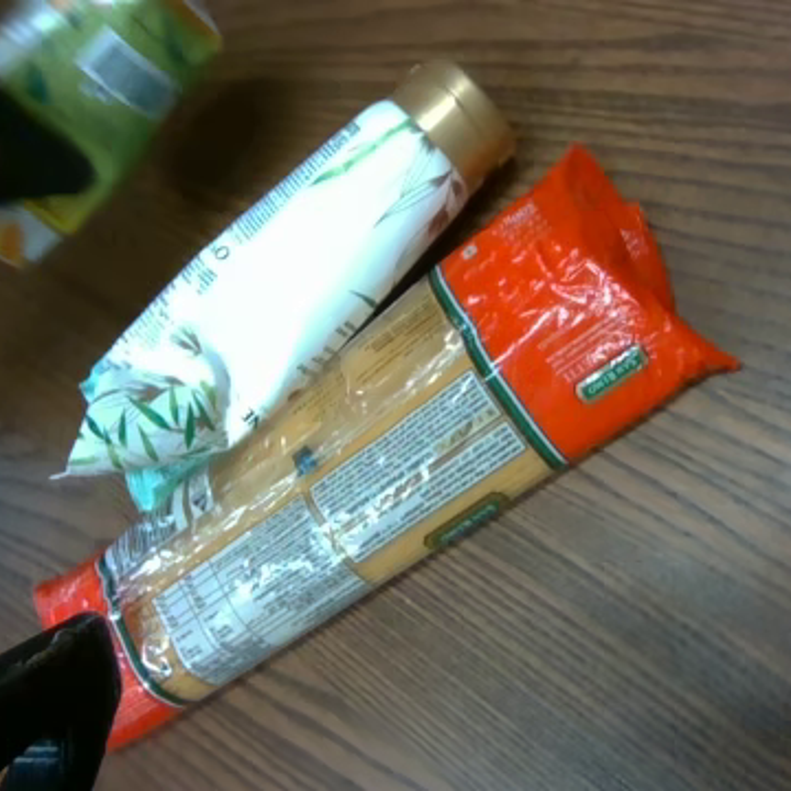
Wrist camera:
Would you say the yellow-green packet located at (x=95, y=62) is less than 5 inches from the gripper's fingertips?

No

